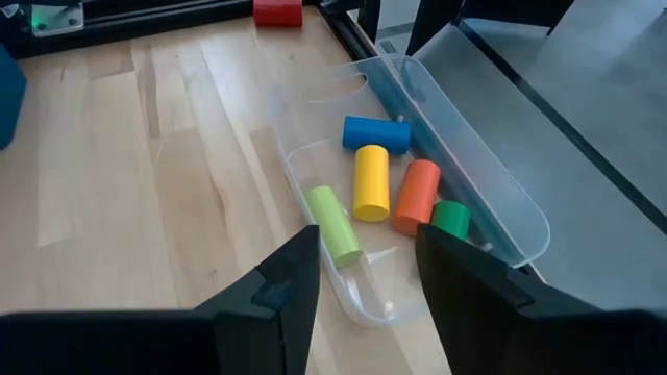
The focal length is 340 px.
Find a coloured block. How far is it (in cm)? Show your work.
Position in the image: (371, 182)
Opposite edges: (371, 145), (371, 222)
Span in pixels = 222 - 145 = 77 px
Real span ≈ 6.9 cm
Distance from the camera = focal length × real span / span in pixels = 340 × 6.9 / 77 = 30.5 cm
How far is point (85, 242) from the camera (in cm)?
27.4
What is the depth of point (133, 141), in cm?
33.0
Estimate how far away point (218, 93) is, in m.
0.370
